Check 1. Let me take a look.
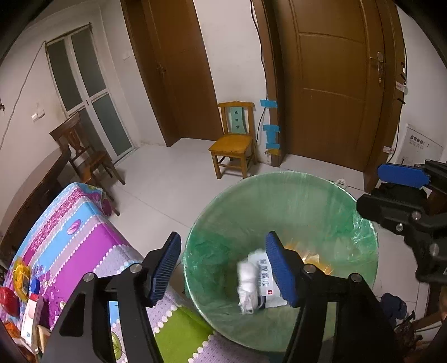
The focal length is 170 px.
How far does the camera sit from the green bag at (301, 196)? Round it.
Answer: 0.25 metres
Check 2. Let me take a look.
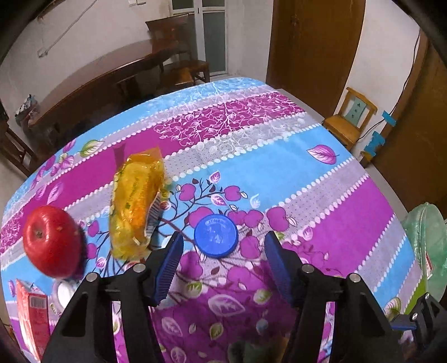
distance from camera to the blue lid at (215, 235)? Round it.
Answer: 0.15 metres
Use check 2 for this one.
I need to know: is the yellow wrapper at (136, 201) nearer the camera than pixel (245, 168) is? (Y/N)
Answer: Y
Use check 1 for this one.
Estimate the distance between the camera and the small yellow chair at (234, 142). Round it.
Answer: 1.16 metres
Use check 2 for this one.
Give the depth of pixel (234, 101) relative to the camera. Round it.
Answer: 0.27 metres
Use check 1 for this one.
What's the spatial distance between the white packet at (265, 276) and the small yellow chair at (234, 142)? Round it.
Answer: 1.03 metres
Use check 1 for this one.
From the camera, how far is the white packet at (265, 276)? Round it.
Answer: 0.24 metres
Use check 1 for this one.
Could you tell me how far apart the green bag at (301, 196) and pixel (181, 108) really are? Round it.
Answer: 1.78 metres
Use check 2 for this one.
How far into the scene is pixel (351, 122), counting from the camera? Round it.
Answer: 0.94 metres
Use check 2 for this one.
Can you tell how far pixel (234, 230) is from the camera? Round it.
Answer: 0.15 metres
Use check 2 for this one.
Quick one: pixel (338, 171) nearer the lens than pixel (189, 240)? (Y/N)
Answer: N
